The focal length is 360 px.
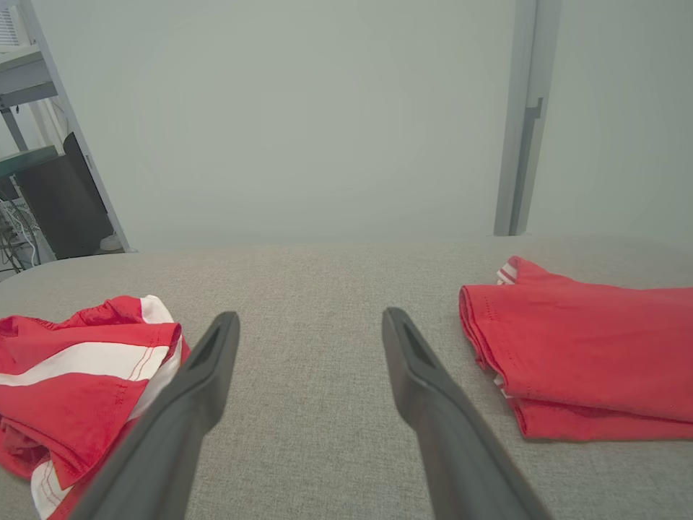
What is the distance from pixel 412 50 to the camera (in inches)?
27.06

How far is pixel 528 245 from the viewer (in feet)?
1.564

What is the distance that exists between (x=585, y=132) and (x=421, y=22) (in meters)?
0.358

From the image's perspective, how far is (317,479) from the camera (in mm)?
212

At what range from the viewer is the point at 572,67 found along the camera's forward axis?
0.669 metres

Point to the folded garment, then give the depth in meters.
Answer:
(602, 347), 0.259 meters

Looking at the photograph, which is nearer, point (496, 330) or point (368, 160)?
point (496, 330)

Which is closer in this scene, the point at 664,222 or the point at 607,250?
the point at 607,250

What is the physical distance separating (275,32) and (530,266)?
2.094 feet

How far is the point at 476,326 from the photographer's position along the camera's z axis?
0.957 feet

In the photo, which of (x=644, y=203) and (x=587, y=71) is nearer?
(x=587, y=71)

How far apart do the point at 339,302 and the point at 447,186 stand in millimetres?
507

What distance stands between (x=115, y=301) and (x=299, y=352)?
19.5 centimetres

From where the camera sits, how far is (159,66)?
0.748m

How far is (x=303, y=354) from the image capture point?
0.302 meters

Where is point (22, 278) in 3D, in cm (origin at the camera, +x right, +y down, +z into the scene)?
(-54.9, 2.8, 53.9)

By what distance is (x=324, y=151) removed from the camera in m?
0.786

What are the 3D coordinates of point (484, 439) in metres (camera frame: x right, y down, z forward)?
(0.026, 0.034, 0.067)
